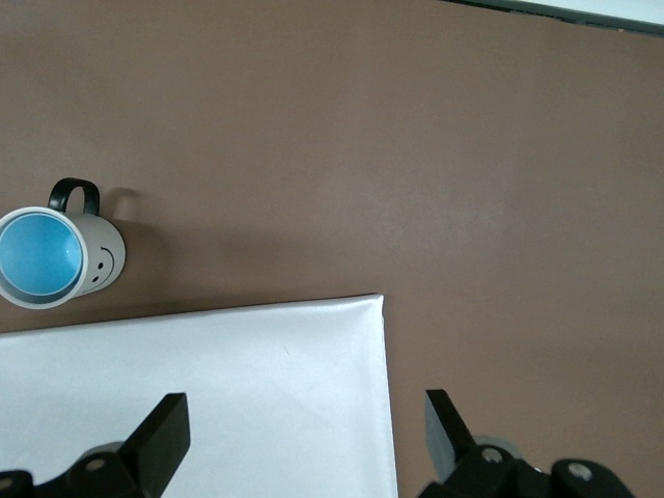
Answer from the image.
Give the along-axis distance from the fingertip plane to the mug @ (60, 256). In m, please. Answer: 0.253 m
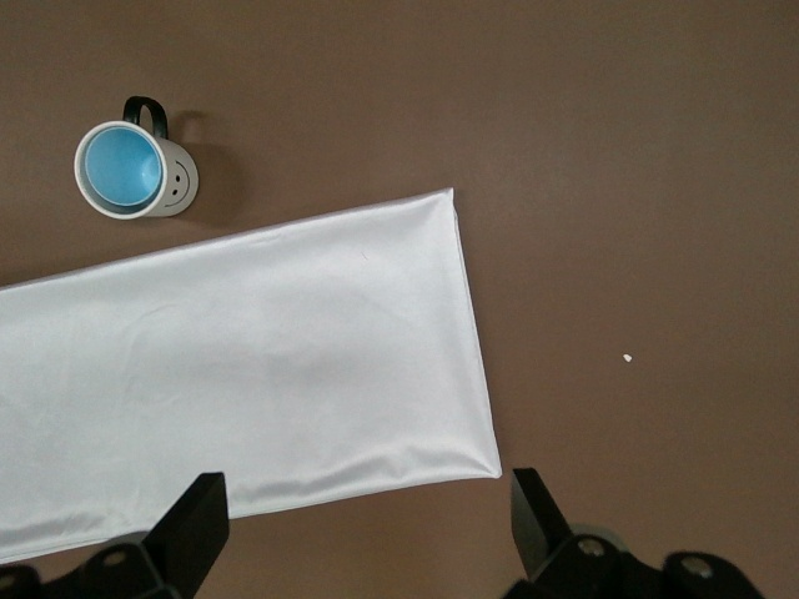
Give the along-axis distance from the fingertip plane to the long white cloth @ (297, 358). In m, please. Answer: 0.417 m
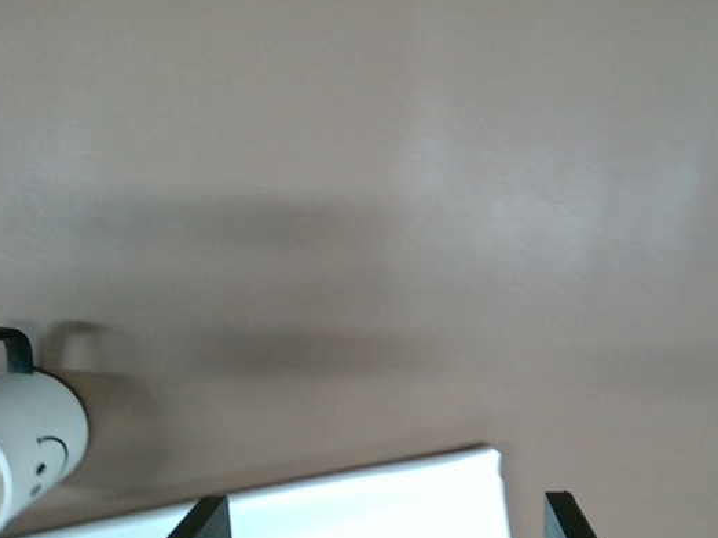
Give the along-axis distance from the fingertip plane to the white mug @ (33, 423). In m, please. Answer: 0.164 m
